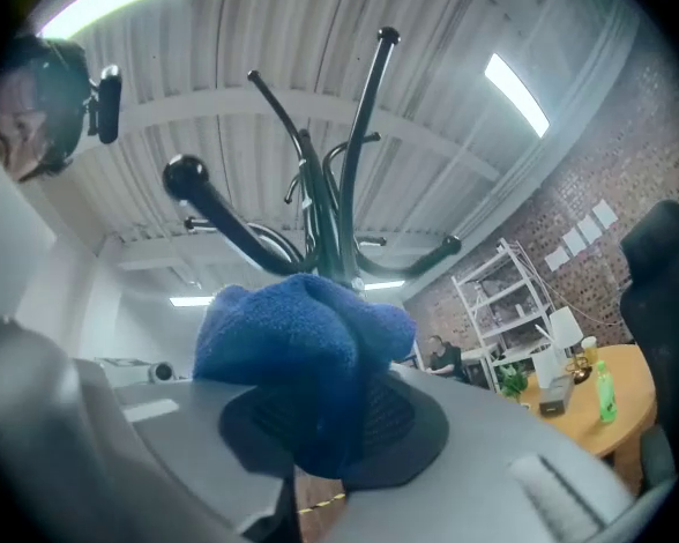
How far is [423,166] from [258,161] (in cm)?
182.1

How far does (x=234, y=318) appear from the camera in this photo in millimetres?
62

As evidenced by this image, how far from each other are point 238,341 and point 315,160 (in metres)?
0.251

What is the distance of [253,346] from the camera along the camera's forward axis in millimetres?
61

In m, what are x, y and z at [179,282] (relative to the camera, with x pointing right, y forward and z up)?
(-2.990, 2.588, -0.206)

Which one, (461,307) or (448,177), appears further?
(461,307)

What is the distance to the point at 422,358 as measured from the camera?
3.863 m

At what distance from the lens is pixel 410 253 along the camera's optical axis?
284.6 cm

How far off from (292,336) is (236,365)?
2.7 centimetres

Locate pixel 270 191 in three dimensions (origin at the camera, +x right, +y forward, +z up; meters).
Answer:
(-0.740, 1.716, 0.867)

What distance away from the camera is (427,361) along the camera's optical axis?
12.096 feet

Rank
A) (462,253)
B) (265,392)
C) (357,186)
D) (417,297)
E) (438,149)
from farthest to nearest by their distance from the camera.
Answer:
1. (417,297)
2. (462,253)
3. (357,186)
4. (438,149)
5. (265,392)

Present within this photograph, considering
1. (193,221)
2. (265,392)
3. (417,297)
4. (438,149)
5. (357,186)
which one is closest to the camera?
(265,392)

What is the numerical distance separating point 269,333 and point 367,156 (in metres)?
1.974

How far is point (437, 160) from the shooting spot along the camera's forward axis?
5.635 feet

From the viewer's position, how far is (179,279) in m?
2.539

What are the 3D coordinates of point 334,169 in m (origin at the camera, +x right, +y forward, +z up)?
(-0.053, 1.653, 1.056)

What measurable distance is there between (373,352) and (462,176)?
289.2cm

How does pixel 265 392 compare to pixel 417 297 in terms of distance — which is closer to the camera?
pixel 265 392

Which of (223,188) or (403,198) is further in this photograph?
(403,198)

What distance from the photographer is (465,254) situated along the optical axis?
2.804 m

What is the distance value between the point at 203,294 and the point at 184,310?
0.552m

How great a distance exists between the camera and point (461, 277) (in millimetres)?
2933
